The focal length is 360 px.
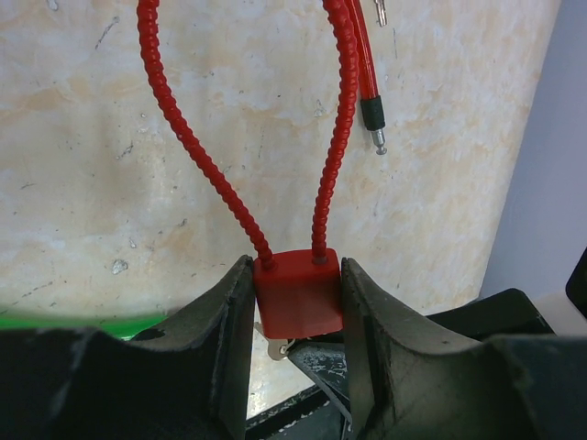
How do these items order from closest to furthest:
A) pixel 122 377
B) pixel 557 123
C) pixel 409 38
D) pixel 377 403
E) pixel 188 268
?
pixel 122 377, pixel 377 403, pixel 188 268, pixel 409 38, pixel 557 123

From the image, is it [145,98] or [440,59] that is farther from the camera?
[440,59]

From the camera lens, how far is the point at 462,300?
1.922 feet

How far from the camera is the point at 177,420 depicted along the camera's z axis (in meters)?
0.059

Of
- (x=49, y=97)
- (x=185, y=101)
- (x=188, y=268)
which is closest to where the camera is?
(x=49, y=97)

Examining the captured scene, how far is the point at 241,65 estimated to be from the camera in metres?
0.216

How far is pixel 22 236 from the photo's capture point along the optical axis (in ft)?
0.549

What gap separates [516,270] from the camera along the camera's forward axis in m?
0.624

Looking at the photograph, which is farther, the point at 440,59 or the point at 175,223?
the point at 440,59

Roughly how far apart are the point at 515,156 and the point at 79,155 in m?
0.597

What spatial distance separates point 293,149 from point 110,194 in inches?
4.98

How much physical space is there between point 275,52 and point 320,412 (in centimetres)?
35.3

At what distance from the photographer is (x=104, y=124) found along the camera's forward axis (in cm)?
17.6

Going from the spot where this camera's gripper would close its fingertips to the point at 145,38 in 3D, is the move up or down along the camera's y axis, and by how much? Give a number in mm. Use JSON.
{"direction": "up", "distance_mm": 71}

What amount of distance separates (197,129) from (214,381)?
16.7 cm

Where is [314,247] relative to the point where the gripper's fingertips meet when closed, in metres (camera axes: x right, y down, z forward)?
(0.005, -0.009, -0.016)

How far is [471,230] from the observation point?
1.734 feet

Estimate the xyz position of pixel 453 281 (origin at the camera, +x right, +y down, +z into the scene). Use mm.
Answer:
(233, 92, 536)

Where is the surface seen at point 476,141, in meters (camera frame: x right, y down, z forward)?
(0.228, -0.101, 0.455)

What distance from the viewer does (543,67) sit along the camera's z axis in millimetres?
557

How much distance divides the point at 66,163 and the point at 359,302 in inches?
6.13

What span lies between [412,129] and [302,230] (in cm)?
16.0

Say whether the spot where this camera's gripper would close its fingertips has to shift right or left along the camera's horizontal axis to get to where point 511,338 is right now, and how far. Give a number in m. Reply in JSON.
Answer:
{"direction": "right", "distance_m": 0.019}

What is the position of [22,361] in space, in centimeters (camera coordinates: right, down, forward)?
(-2.6, 1.3, 3.3)

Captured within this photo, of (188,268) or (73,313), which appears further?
(188,268)

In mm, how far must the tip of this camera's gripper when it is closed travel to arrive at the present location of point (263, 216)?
116

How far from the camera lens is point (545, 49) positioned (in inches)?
20.56
